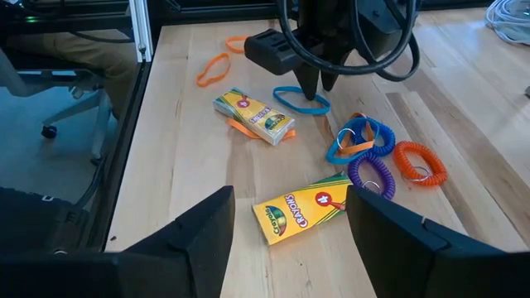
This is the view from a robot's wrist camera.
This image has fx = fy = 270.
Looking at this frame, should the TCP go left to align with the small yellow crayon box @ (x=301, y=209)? nope
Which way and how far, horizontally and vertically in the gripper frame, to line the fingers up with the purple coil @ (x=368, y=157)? right: 3.6 inches; down: 2.1 inches
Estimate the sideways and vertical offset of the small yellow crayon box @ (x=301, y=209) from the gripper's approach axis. right: 0.6 inches; down: 3.1 inches
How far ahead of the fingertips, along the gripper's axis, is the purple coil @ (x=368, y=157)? about 6.5 inches
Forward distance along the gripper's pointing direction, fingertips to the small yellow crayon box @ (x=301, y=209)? about 4.2 inches
